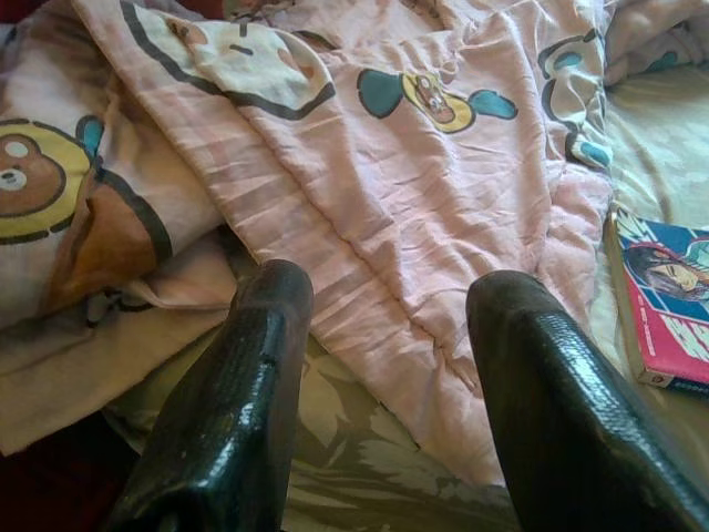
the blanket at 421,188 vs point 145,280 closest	point 145,280
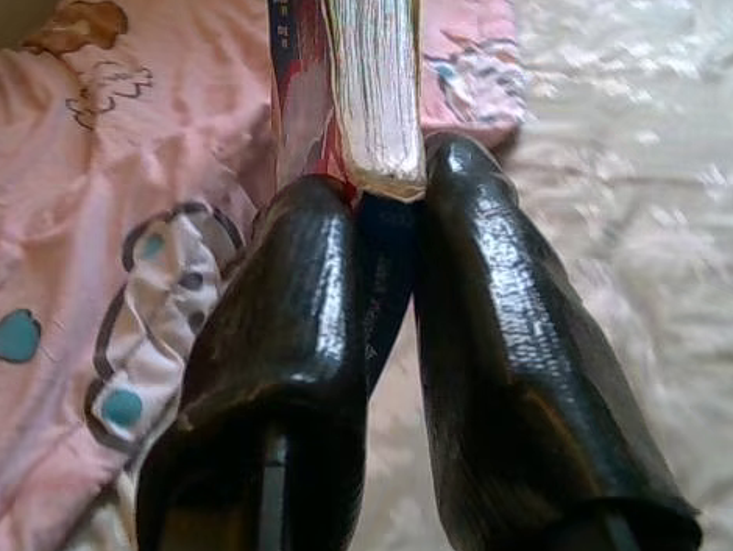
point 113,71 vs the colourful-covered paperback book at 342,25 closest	colourful-covered paperback book at 342,25
